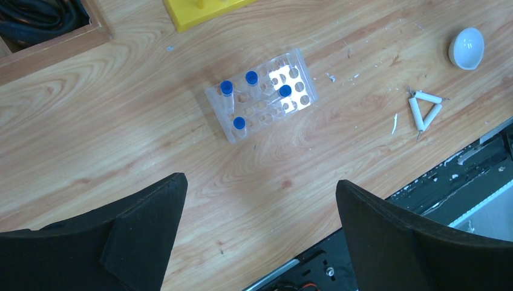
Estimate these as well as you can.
The straight-line distance between the gripper tips and the blue cap at (251, 76) is 6.4 inches.
